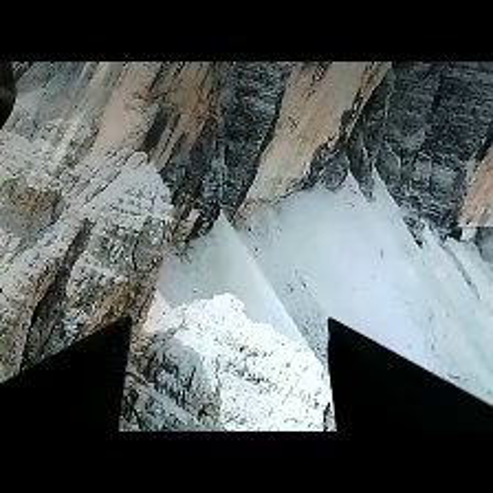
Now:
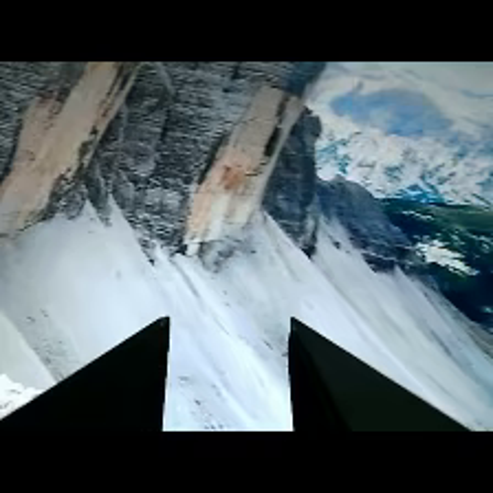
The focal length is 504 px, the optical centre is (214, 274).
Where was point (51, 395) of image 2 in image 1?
on the gripper
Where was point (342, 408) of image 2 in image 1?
on the gripper
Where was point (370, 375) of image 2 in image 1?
on the gripper
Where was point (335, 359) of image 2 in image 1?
on the gripper
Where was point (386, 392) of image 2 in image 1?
on the gripper
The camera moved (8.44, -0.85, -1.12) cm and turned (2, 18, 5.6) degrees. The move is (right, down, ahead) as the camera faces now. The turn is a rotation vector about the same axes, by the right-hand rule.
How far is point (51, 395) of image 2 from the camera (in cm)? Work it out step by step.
Same point in image 1: it moves with the camera, so can't triangulate
Depth by eye ≈ 11.1 cm
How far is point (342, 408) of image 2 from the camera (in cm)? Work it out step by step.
Same point in image 1: it moves with the camera, so can't triangulate
Depth by eye ≈ 11.2 cm
